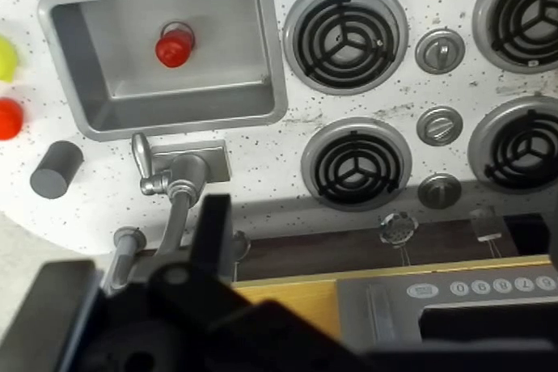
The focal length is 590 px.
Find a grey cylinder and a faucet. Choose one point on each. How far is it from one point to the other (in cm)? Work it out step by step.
Grey cylinder: pixel (63, 159), depth ≈ 67.7 cm
Faucet: pixel (178, 181), depth ≈ 65.4 cm
Offset across the image ≈ 13.8 cm
Depth offset = 67.7 - 65.4 = 2.3 cm
Distance = sqrt(offset across the image^2 + depth offset^2) = sqrt(13.8^2 + 2.3^2) = 14.0 cm
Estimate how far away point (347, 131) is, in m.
0.680
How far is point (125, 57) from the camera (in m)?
0.720
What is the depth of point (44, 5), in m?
0.617
